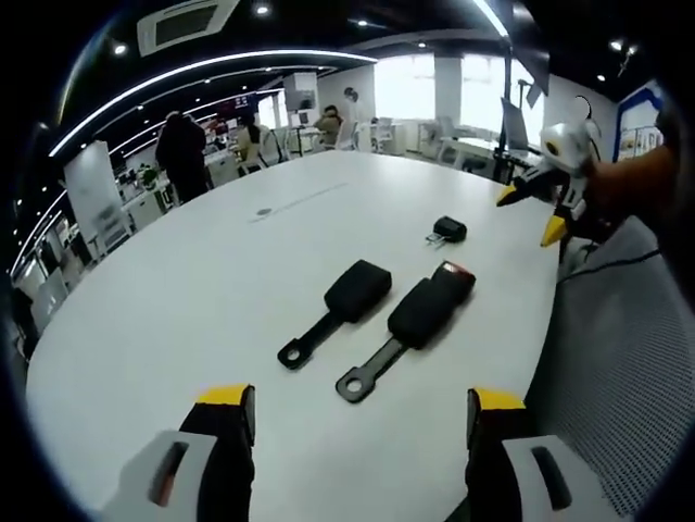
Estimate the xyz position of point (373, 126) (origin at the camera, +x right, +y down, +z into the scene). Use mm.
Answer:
(266, -2573, 3321)

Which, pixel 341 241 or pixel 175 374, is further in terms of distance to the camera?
pixel 341 241

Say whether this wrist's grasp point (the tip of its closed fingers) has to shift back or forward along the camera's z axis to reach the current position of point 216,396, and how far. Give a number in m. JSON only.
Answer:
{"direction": "back", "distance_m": 0.034}

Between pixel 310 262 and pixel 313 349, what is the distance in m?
0.150

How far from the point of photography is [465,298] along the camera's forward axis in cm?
26.7

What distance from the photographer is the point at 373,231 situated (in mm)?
403

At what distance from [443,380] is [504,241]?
1.024 ft

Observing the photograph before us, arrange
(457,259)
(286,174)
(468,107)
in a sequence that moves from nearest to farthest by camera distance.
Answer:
1. (457,259)
2. (286,174)
3. (468,107)

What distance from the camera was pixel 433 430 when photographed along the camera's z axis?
0.161 metres

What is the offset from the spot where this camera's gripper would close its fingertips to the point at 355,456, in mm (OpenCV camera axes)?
(-5, 88, 34)

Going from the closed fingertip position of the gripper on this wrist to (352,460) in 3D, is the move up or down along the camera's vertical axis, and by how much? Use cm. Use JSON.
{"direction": "down", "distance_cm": 9.1}

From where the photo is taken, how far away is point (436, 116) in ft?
10.436

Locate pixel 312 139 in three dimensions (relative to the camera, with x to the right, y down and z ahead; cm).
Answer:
(-70.9, -216.7, 311.0)

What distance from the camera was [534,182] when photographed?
265 millimetres

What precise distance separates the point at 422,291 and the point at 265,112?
5391 mm

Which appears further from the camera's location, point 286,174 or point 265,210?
point 286,174

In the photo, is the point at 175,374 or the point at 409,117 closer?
the point at 175,374

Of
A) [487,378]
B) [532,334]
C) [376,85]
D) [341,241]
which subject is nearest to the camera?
[487,378]

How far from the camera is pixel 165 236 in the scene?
47.9 cm

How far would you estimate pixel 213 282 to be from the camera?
32.0 centimetres

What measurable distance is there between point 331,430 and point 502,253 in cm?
36.8

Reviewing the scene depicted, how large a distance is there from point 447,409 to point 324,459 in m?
0.117

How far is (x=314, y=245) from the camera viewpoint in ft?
1.234

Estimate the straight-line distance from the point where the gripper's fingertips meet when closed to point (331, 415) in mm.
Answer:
93

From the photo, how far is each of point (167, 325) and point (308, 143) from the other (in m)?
3.654

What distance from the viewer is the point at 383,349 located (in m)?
0.223

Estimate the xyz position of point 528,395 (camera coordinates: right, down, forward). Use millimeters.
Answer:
(176, 121, 166)
